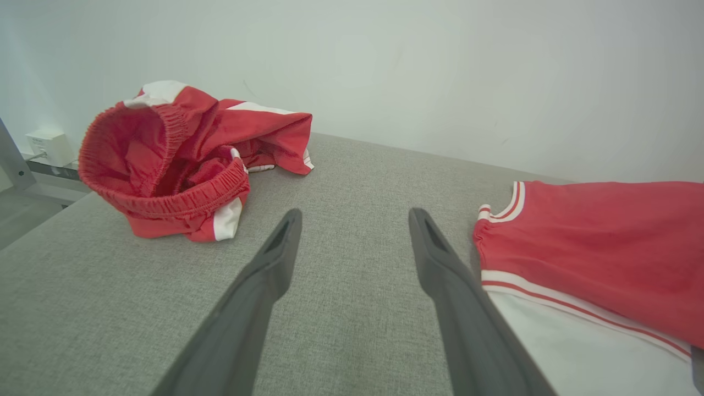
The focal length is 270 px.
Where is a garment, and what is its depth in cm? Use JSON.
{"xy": [174, 147], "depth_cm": 19.6}
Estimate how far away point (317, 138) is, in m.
0.424
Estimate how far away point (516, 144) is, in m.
0.574
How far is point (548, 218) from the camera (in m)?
0.281
